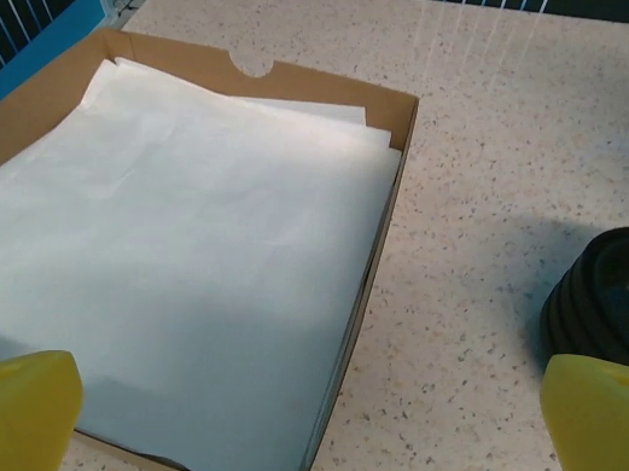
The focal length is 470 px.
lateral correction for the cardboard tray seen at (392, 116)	right
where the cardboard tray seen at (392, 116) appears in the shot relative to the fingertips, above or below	above
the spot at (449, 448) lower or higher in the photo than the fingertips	lower
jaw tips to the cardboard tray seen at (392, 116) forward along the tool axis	0.203 metres
